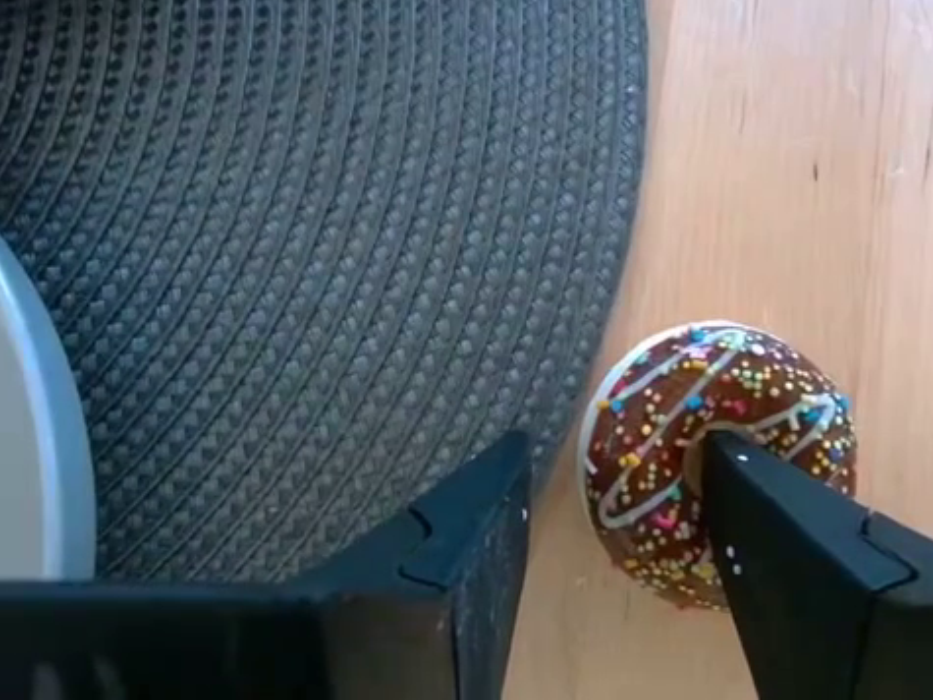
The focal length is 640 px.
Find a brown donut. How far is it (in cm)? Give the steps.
Pixel: (712, 376)
Edge pixels: (603, 543), (810, 362)
Apparent size = sqrt((810 - 603)**2 + (543 - 362)**2) = 275 px
Real size ~ 4.6 cm
Distance = focal length * real size / apparent size = 640 * 4.6 / 275 = 10.7 cm
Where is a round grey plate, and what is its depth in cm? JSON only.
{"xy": [10, 457], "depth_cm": 10.8}
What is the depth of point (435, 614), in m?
0.05
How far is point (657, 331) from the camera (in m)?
0.12
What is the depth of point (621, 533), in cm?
10.3
